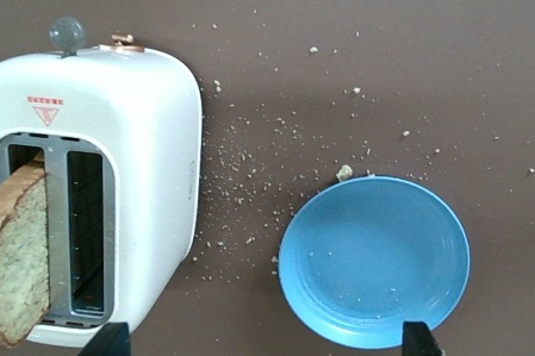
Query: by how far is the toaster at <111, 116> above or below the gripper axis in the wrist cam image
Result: Measured in the wrist cam image, the toaster at <111, 116>'s vertical distance from the end effector's aim line is 77 mm up.
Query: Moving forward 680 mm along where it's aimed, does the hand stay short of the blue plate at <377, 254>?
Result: no
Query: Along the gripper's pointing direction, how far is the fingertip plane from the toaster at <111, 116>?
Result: Moving straight along its axis, the tool tip reaches the level of the toaster at <111, 116> after 145 mm.
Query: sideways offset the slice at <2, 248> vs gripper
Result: In the left-right direction, the slice at <2, 248> is displaced from the claw by 165 mm to the left.
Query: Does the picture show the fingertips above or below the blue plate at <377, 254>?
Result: The fingertips appear below the blue plate at <377, 254> in the picture.
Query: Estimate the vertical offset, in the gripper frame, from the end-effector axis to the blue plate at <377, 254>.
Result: For the arm to point straight at the blue plate at <377, 254>, its up/down shift in the end effector's frame is 69 mm down.
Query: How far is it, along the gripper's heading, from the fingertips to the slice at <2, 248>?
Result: The remaining forward travel before the fingers are even with the slice at <2, 248> is 109 mm.
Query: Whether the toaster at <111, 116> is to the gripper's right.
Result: no
